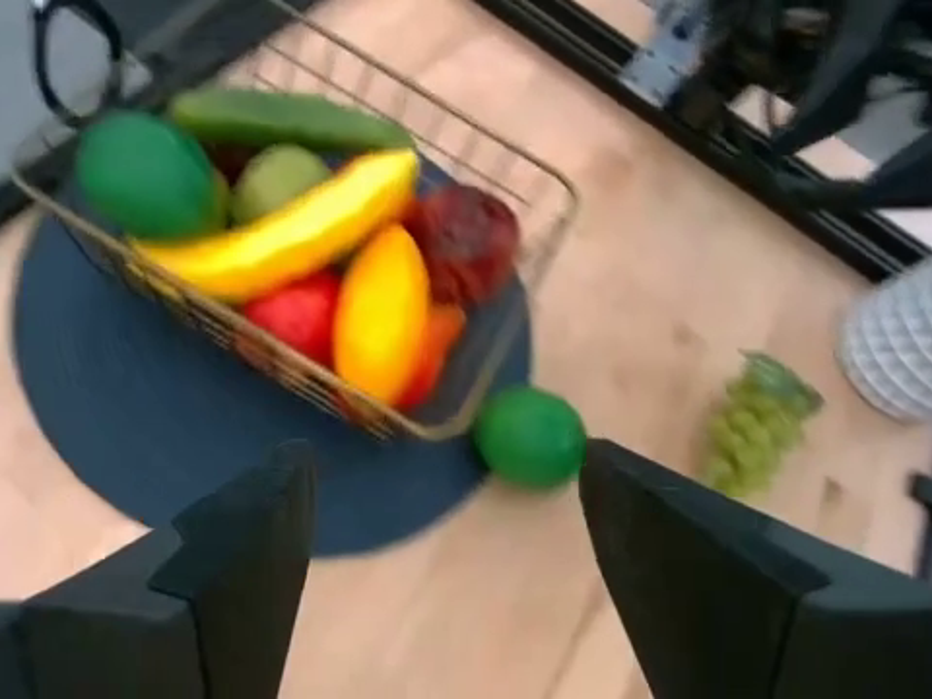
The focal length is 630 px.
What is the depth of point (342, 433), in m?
0.439
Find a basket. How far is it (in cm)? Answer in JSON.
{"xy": [303, 61], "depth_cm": 57.5}
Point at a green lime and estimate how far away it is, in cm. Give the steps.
Position in the image: (529, 426)
Edges: (510, 479), (553, 394)
Apparent size = √((553 - 510)² + (479 - 394)²) = 95 px
True size ≈ 6.4 cm
Distance = focal length × true size / apparent size = 630 × 6.4 / 95 = 42.4 cm
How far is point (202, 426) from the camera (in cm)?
41.8
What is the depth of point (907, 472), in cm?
55.5
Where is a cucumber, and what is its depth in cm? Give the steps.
Position in the image: (232, 115)
Edges: (169, 111), (407, 130)
Apparent size = √((407 - 169)² + (130 - 111)²) = 239 px
True size ≈ 15.7 cm
Distance = focal length × true size / apparent size = 630 × 15.7 / 239 = 41.4 cm
